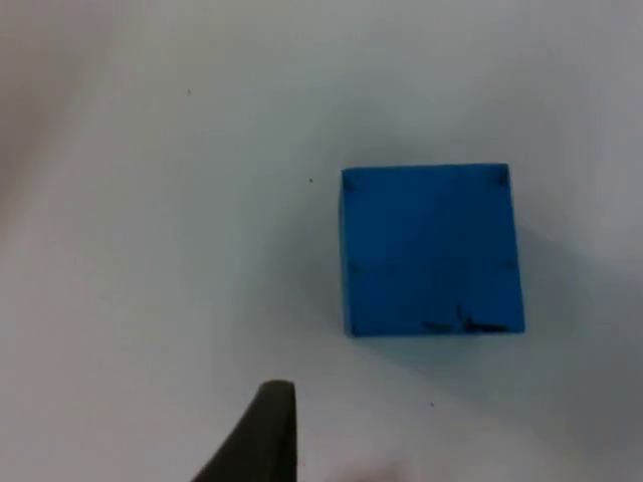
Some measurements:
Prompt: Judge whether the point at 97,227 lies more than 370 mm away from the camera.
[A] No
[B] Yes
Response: A

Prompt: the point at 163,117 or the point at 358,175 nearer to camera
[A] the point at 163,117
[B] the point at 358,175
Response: B

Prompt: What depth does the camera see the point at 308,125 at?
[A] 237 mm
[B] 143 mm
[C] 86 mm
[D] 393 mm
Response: A

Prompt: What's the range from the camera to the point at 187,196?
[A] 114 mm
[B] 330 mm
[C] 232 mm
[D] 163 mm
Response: C

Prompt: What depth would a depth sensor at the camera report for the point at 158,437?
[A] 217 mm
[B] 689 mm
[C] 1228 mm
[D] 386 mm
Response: A

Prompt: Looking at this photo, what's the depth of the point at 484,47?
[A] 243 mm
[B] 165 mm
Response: A

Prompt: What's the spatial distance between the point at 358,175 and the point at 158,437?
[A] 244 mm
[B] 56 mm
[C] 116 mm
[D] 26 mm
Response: C

